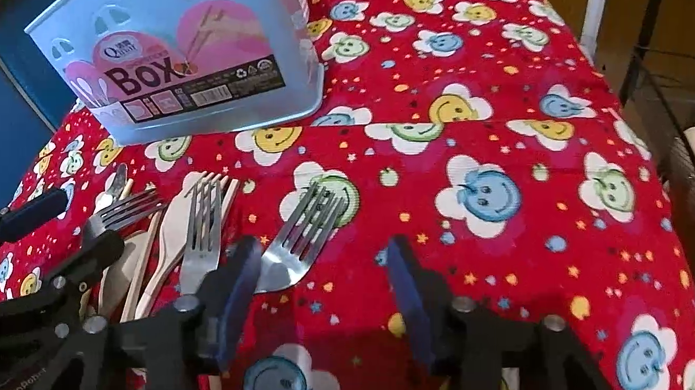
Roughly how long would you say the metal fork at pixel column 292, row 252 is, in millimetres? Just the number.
55
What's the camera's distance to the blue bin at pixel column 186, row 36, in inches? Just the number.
6.2
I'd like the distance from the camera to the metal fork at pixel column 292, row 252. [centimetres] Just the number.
14.1
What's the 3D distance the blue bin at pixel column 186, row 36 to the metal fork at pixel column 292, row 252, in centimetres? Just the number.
12.6
